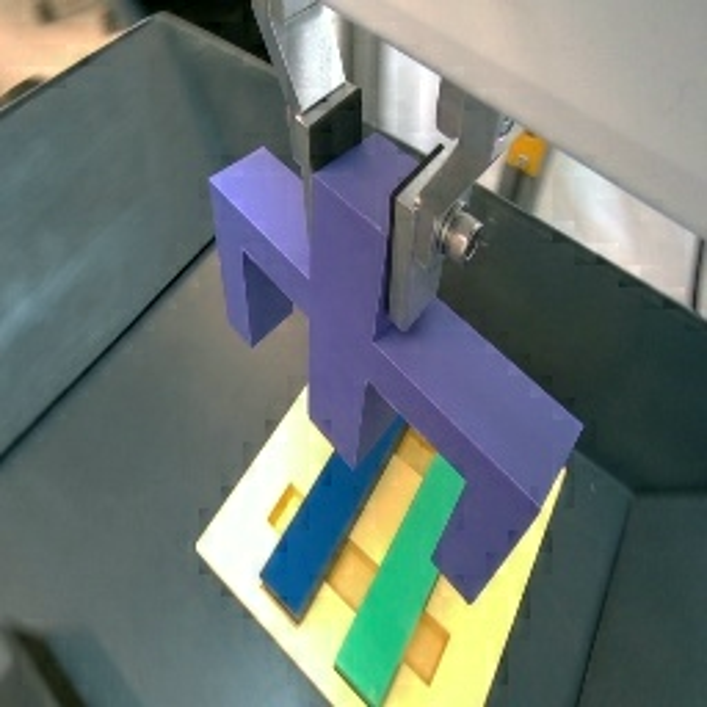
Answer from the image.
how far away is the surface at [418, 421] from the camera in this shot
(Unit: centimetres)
That's 14.6 cm.
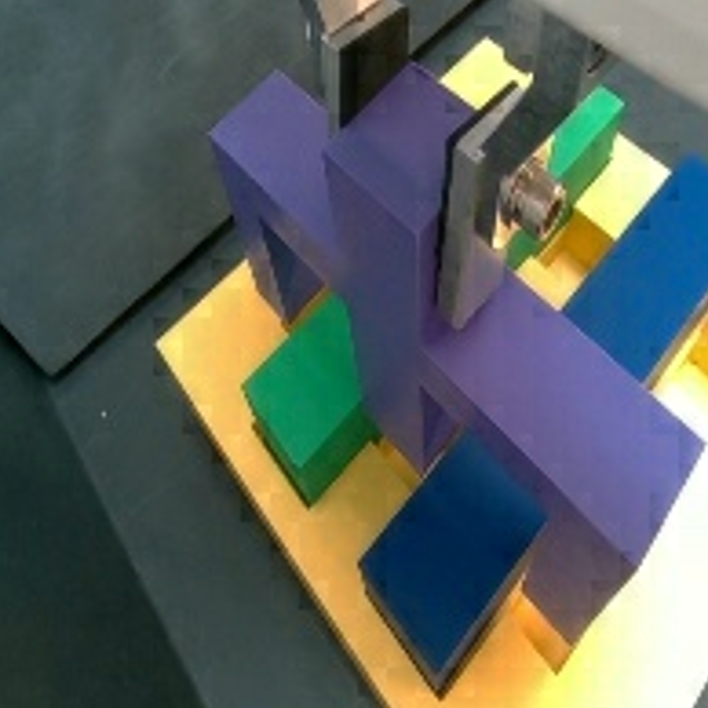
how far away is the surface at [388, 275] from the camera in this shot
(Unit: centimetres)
That's 14.0 cm.
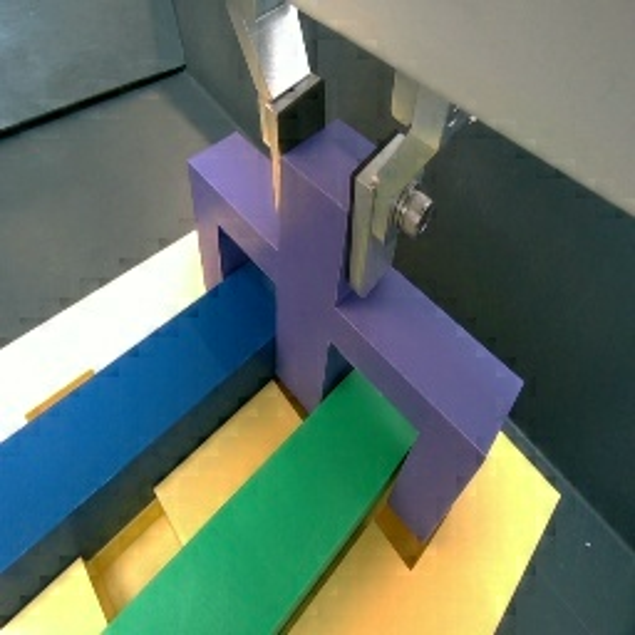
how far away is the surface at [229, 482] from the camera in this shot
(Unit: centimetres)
That's 17.9 cm.
